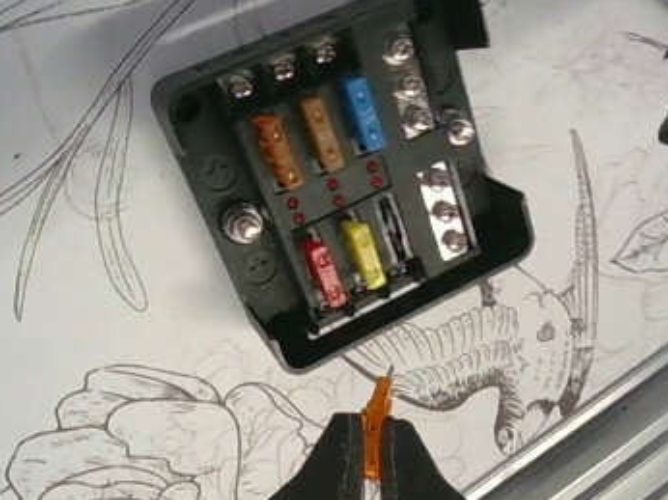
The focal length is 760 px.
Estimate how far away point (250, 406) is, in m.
0.254
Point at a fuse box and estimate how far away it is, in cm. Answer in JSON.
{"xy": [325, 139], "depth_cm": 19.6}
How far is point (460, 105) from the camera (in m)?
0.227
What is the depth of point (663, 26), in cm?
26.6
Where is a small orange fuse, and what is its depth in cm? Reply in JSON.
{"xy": [375, 414], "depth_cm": 14.5}
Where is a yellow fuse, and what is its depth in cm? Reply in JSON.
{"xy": [358, 242], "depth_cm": 21.0}
